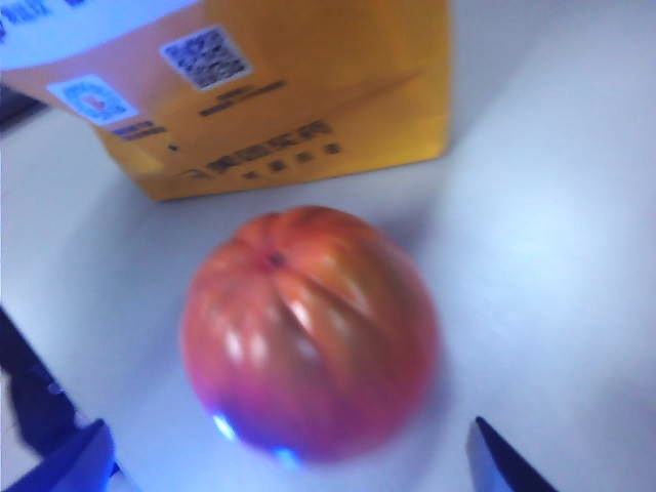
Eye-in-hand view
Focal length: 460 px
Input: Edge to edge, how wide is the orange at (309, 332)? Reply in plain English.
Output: The physical width of the orange at (309, 332) comes out to 7.2 centimeters.
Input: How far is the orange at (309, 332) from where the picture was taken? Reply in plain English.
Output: The orange at (309, 332) has a depth from the camera of 11.1 centimeters.
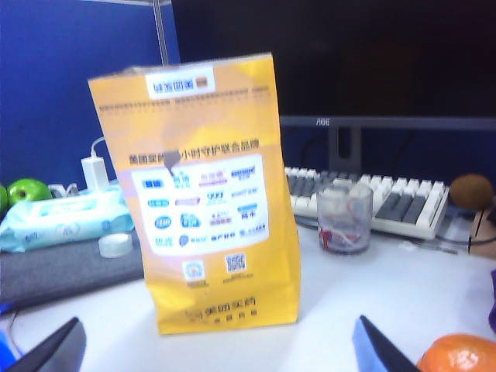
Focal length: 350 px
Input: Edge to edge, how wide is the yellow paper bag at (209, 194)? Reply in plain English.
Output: The physical width of the yellow paper bag at (209, 194) comes out to 14.6 centimeters.
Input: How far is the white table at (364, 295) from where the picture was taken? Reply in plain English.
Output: The white table at (364, 295) has a depth from the camera of 42.3 centimeters.
